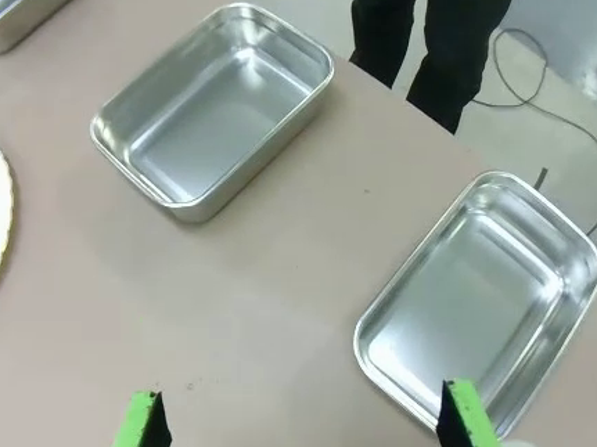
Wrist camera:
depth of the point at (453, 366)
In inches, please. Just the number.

14.2

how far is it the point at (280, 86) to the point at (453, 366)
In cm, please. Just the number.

28.1

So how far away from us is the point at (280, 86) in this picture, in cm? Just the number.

44.4

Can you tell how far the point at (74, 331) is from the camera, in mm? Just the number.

371

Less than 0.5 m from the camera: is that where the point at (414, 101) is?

No

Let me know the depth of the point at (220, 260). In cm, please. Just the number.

39.2

